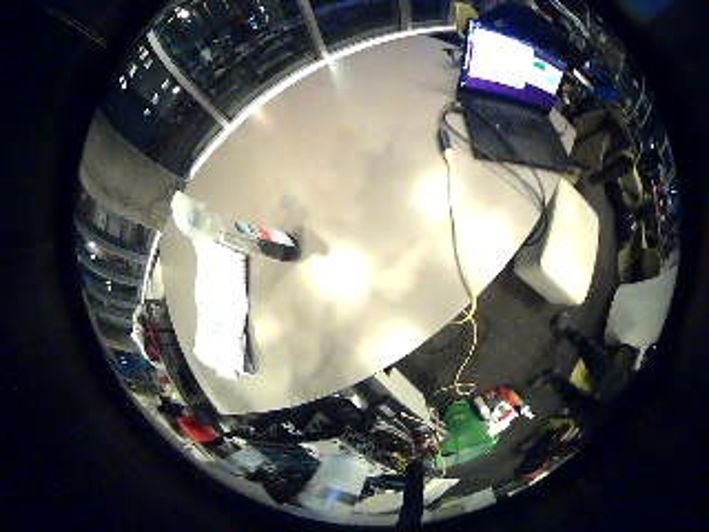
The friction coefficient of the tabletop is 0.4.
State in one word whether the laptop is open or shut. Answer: Open
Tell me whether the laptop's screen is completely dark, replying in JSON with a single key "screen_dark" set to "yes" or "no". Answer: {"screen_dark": "no"}
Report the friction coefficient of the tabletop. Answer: The friction coefficient of the tabletop is 0.4.
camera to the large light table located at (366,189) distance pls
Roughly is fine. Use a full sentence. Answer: The distance between the lens and the large light table located at (366,189) is 347 mm.
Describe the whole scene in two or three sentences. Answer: A fisheye view shows a large light-coloured table with a laptop at one end, a cable running across it, and a few items including a whitish object at the other end. Dark windows with lights showing in them line the far side of the table. The floor area around the table is cluttered, with a green item and a yellow cord among the things there.
